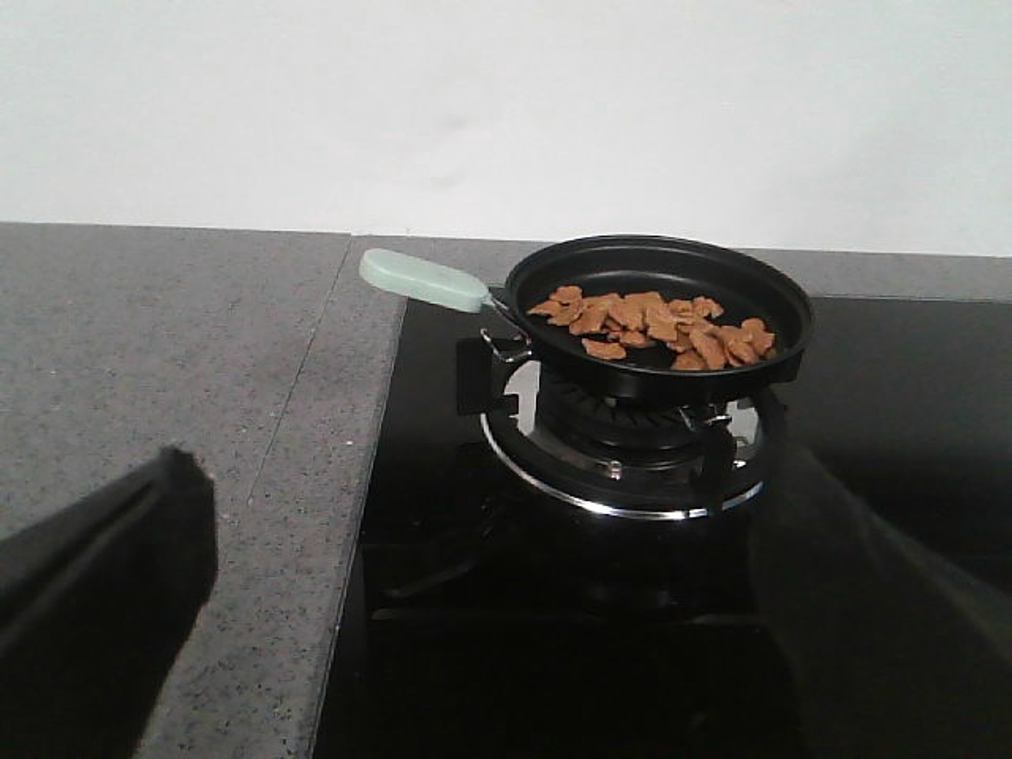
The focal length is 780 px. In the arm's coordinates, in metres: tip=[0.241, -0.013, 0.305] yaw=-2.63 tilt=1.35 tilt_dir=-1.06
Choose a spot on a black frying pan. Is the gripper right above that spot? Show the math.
Black frying pan: at (657, 315)
Going straight down, the gripper lands: below the image
Offset right in the image ≈ 0.092 m
Offset up in the image ≈ 0.291 m
Image right, in the arm's axes = (cos(yaw), sin(yaw)) = (cos(-2.63), sin(-2.63)) = (-0.872, -0.490)
Image up, in the arm's axes = (-sin(yaw), cos(yaw)) = (0.490, -0.872)
Move = offset right * image right + offset up * image up = 0.092 * (-0.872, -0.490) + 0.291 * (0.490, -0.872) = (0.062, -0.299) m
Target = tip + move = (0.241, -0.013) + (0.062, -0.299) = (0.303, -0.312) m
Distance to move = sqrt(0.062^2 + (-0.299)^2) = 0.305 m
Lined up (within 0.02 m)? 0.305 >= 0.02, so no
